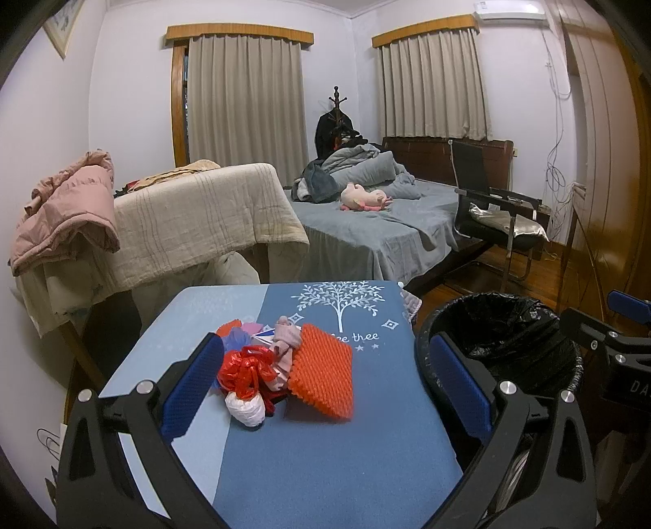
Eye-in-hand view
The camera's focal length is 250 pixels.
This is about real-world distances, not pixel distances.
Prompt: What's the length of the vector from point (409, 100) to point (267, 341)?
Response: ~10.8 ft

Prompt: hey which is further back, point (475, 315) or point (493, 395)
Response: point (475, 315)

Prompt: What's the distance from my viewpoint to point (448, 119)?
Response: ~7.3 ft

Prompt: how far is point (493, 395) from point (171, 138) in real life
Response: ~9.5 ft

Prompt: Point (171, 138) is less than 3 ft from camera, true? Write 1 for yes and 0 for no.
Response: 0

